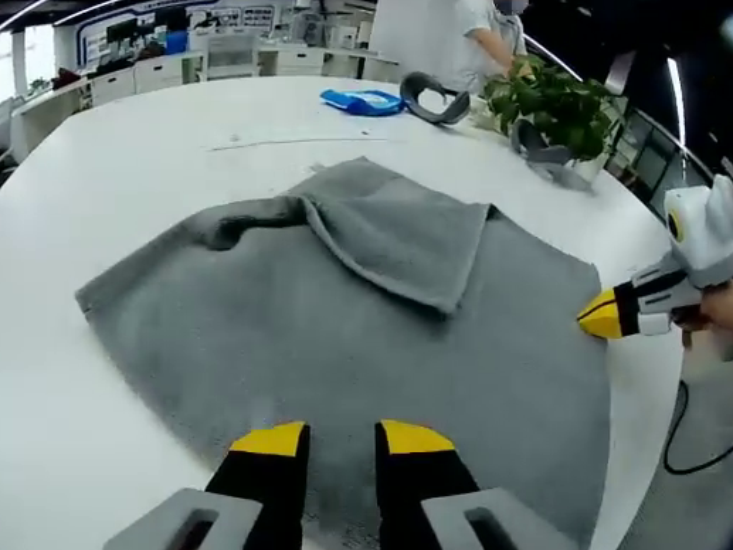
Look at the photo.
Prompt: What depth does the camera see the towel at (x=338, y=311) at? A rough figure will do. Write numbers in words.
Response: one hundred ninety-one millimetres

Prompt: What distance separates the spot at pixel (x=254, y=346) from the camera? A rough figure will do. Write numbers in words.
Response: one hundred fifty-nine millimetres

Prompt: Which is the more faraway one, the spot at pixel (x=250, y=47) or the spot at pixel (x=549, y=444)?
Response: the spot at pixel (x=250, y=47)

